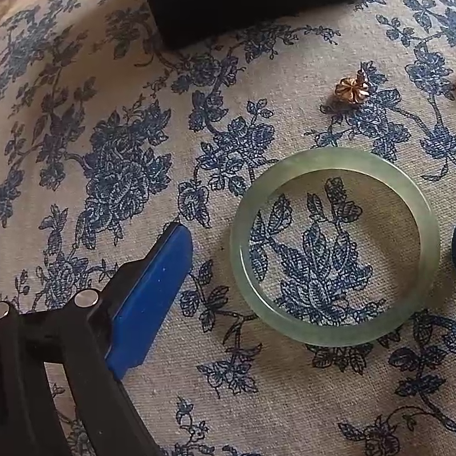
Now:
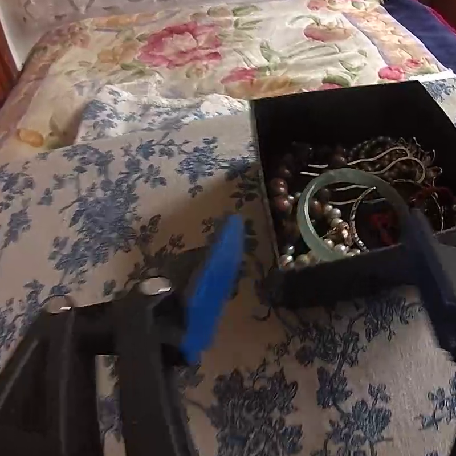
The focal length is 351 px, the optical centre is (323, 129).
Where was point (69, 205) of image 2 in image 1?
[1, 53]
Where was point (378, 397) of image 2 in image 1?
[258, 114]
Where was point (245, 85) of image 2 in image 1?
out of view
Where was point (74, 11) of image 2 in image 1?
out of view
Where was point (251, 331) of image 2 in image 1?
[134, 77]
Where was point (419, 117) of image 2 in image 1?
out of view
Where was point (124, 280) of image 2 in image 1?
[35, 79]
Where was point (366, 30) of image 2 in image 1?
out of view
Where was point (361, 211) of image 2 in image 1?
out of view
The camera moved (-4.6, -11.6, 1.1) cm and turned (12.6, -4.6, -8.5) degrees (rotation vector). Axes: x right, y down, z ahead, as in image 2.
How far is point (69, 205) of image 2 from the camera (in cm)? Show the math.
Same point in image 1: (1, 53)
Lens distortion: too large to triangulate
Depth by eye ≈ 22.1 cm
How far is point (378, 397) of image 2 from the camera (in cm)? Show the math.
Same point in image 1: (258, 114)
Lens distortion: too large to triangulate
Depth by eye ≈ 14.2 cm
